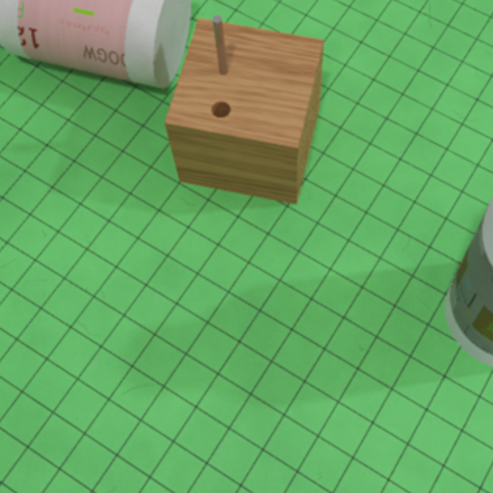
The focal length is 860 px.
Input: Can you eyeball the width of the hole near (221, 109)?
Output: about 9 mm
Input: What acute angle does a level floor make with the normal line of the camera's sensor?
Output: about 67°
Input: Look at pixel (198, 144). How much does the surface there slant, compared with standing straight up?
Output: about 0°
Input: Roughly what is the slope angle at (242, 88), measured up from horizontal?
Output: about 0°
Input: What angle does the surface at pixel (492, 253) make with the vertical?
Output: about 0°
